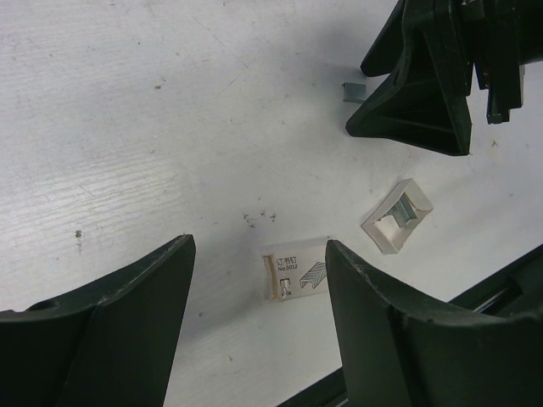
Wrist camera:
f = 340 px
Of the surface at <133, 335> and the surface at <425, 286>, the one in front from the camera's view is the surface at <133, 335>.
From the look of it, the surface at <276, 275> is 20 cm from the camera.
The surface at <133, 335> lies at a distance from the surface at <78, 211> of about 12 cm.
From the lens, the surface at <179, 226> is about 20 cm away.
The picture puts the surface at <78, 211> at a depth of 18 cm.
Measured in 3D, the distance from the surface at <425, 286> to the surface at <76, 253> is 24 cm.
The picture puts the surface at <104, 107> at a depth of 19 cm.
